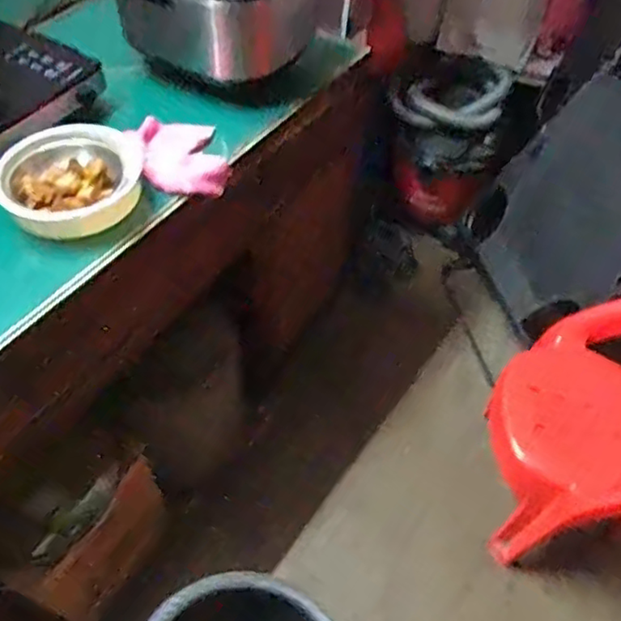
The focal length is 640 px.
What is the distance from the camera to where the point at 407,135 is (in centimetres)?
211.8

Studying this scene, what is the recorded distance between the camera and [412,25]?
6.701 feet

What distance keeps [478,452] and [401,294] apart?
68.6cm

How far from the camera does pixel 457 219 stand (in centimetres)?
210.6

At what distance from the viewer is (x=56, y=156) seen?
1008 millimetres

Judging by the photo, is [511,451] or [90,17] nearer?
[90,17]

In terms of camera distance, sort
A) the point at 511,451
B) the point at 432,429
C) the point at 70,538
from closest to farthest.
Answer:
the point at 70,538
the point at 511,451
the point at 432,429

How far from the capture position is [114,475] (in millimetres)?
1249

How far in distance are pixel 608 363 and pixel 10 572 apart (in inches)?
53.08

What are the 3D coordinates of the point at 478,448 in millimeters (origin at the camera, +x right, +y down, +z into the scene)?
(442, 368, 1657)

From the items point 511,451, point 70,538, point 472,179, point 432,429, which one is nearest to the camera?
point 70,538

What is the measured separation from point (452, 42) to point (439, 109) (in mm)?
201

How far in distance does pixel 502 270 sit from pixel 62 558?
4.566 feet

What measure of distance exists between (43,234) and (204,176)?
269mm

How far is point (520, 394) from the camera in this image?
1432 mm

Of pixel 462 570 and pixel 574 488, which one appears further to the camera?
pixel 462 570

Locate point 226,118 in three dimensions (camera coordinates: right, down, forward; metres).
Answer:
(-0.169, -0.376, 1.313)

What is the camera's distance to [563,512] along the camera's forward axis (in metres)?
1.305

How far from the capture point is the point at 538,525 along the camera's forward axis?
4.389 ft

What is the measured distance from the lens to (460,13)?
2.062 meters

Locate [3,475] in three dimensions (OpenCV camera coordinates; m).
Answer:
(-0.507, 0.275, 1.017)

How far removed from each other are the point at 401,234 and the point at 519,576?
45.06 inches

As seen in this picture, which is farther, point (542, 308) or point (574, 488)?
point (542, 308)
